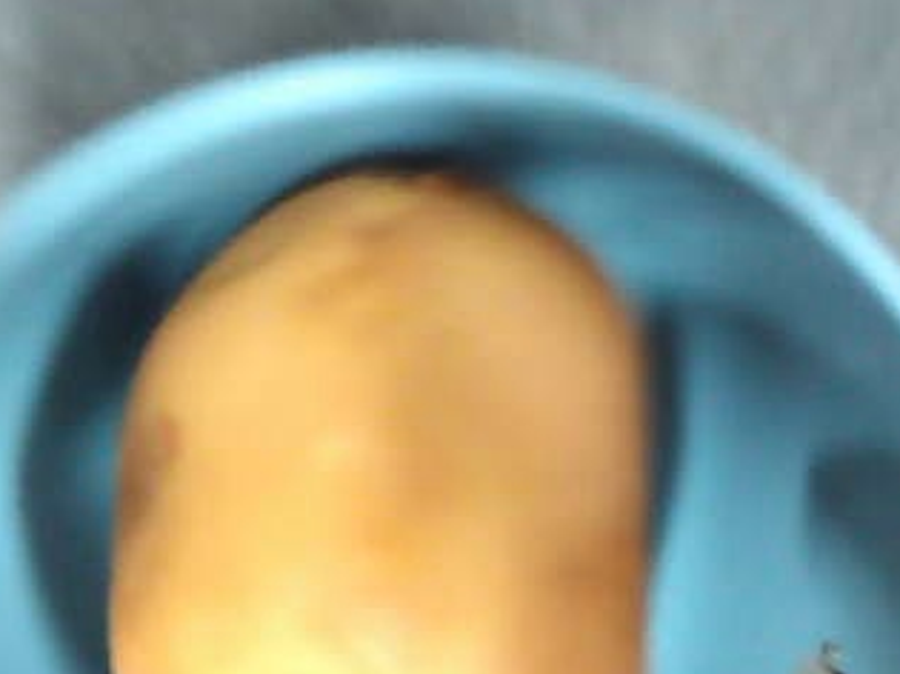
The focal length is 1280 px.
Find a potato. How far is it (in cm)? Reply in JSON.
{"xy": [381, 549], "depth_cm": 13.8}
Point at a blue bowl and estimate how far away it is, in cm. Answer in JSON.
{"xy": [867, 506], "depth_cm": 15.1}
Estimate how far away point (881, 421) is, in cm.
14.7
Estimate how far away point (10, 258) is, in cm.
13.9
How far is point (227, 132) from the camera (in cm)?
13.6
